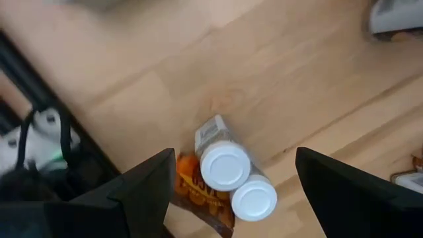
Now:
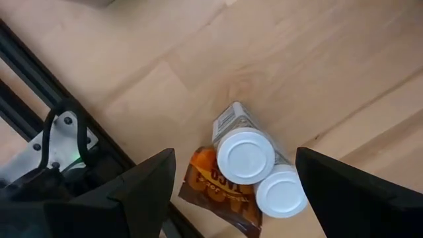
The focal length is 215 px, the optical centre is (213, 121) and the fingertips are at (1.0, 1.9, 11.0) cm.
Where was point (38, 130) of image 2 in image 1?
[14, 125]
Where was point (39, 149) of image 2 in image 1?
[15, 146]
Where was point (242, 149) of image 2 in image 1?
[223, 160]
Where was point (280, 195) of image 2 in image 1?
[252, 201]
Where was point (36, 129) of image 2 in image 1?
[11, 124]
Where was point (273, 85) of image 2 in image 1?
[252, 102]
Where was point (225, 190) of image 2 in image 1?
[204, 195]
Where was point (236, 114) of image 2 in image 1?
[219, 127]
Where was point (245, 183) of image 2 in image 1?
[223, 189]
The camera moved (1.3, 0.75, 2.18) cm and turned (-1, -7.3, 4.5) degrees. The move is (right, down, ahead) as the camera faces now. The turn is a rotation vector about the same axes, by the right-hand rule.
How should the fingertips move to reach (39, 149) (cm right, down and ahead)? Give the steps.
In image 1: (15, 146)
Lens distortion: small
With the camera's turn undone = (15, 146) rotated by (1, 7.3, -4.5) degrees = (63, 153)
Disparity in x = 63 - 39 = 24 px
Pixels from centre = 63 - 213 = -150 px
Depth = (focal length * move right - pixels from centre * move ahead) / disparity = (215 * 1.3 - (-150) * 2.18) / 24 = (279.5 - (-327)) / 24 = 606.5 / 24 = 25.3 cm
Right of the camera ≈ -20.8 cm
Down from the camera ≈ 3.4 cm
Offset = (right, down, depth) - fingertips = (-20.8, 3.4, 25.3) - (1.0, 1.9, 11.0) = (-21.8, 1.5, 14.3) cm
Is that point where the fingertips would close? no
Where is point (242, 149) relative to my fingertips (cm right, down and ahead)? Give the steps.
In image 1: (223, 160)
Lens distortion: small
With the camera's turn undone = (223, 160) rotated by (1, 7.3, -4.5) degrees = (254, 155)
Disparity in x = 254 - 242 = 12 px
Pixels from centre = 254 - 213 = 41 px
Depth = (focal length * move right - pixels from centre * move ahead) / disparity = (215 * 1.3 - 41 * 2.18) / 12 = (279.5 - 89.38) / 12 = 190.12 / 12 = 15.8 cm
Right of the camera = (x - centre x) * depth / focal length = (242 - 213) * 15.8 / 215 = 2.1 cm
Down from the camera = (y - centre y) * depth / focal length = (149 - 121) * 15.8 / 215 = 2.1 cm
Offset = (right, down, depth) - fingertips = (2.1, 2.1, 15.8) - (1.0, 1.9, 11.0) = (1.1, 0.2, 4.8) cm
Is that point where the fingertips would close? no
